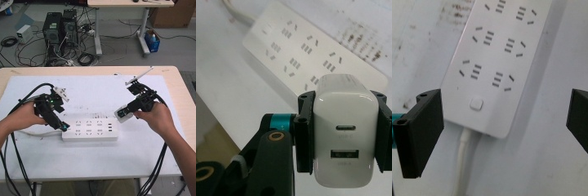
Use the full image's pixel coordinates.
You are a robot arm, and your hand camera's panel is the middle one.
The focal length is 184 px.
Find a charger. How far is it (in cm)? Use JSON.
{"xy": [345, 103], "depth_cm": 8.0}
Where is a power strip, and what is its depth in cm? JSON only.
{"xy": [290, 48], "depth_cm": 25.5}
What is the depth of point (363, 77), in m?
0.214
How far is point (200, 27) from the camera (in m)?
0.365
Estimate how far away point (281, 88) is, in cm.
28.2
